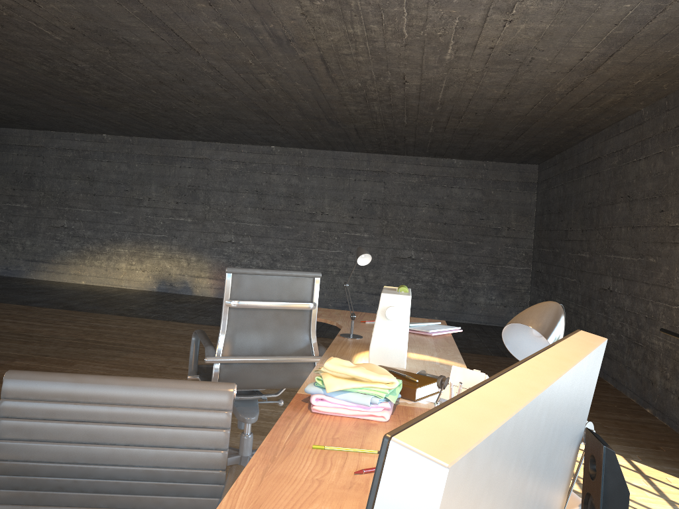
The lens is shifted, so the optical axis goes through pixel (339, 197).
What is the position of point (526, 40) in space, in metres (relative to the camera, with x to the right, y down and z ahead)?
(1.19, -1.00, 3.72)

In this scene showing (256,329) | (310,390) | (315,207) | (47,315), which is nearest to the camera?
(310,390)

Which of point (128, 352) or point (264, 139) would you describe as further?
point (264, 139)

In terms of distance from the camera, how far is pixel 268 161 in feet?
32.2

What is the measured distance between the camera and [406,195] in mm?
9516

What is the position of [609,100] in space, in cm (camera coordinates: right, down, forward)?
(231, -83, 501)

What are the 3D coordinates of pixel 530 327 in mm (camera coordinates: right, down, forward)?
(250, 170, 764)

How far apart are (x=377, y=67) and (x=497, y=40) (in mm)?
1122

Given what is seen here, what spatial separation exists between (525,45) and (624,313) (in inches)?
111

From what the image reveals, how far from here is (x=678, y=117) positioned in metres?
4.48

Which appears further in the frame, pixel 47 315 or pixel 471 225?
pixel 471 225

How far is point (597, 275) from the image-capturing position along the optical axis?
607 centimetres

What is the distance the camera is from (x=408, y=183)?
9.52 meters

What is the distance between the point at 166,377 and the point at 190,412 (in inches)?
135

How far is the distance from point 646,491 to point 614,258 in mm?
2934

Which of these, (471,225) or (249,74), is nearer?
(249,74)

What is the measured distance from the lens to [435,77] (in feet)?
15.6

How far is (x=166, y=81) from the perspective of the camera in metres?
5.73

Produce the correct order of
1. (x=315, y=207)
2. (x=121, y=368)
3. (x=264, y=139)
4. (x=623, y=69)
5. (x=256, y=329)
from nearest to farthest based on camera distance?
(x=256, y=329) → (x=623, y=69) → (x=121, y=368) → (x=264, y=139) → (x=315, y=207)

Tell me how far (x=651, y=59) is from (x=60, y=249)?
31.1ft

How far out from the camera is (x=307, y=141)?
8.90 meters

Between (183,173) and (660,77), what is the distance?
7.61 m

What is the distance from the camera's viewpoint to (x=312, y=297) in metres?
2.69
